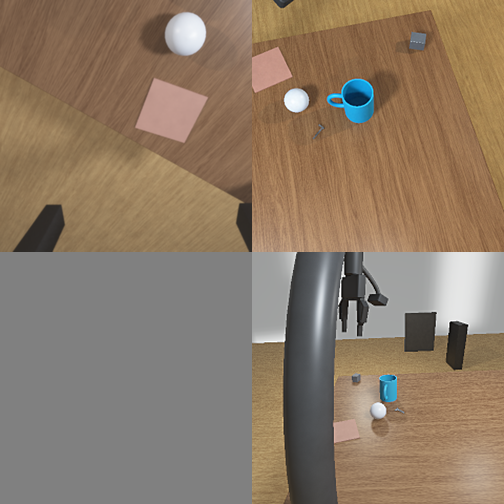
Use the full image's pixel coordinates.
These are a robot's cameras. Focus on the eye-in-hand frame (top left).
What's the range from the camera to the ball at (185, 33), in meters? About 0.288 meters.
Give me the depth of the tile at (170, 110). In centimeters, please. It's roughly 40.1 centimeters from the lens.
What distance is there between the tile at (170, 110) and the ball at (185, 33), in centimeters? They're about 14.6 centimeters apart.
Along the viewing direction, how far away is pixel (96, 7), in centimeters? That's 33.6 centimeters.
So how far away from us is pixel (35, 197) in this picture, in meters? Somewhere near 1.554 meters.
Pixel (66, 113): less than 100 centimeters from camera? no
